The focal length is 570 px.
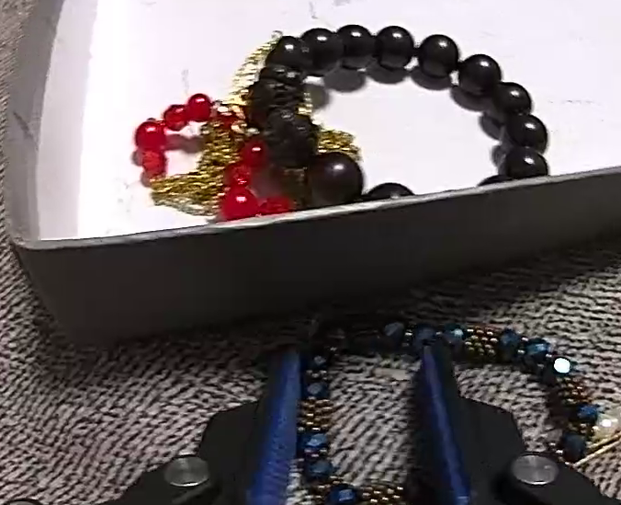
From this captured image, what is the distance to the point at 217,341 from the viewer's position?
0.117m

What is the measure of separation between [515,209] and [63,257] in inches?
3.35

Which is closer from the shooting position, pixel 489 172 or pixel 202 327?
pixel 202 327

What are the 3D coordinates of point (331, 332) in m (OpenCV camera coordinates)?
(0.004, 0.017, 0.119)

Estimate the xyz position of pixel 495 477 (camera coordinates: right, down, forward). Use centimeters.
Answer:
(2.7, 3.4, 7.6)

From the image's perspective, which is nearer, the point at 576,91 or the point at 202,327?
the point at 202,327

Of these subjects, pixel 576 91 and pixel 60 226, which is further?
pixel 576 91

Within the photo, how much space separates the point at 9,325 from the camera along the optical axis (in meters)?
0.116

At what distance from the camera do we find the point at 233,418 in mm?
94

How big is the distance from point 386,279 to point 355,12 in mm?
123

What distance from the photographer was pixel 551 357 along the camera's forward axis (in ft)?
0.373

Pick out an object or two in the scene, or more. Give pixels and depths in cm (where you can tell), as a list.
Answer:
- grey box tray (364, 263): 11.2 cm
- blue beaded bracelet (456, 346)
- black bead bracelet (437, 61)

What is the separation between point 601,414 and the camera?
10.8 cm

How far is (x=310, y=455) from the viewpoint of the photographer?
0.102 m

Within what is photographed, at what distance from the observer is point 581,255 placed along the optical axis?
0.134 metres

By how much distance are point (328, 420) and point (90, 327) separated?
0.051m

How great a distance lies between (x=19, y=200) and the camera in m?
0.098

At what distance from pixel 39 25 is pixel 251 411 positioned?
11.9 cm
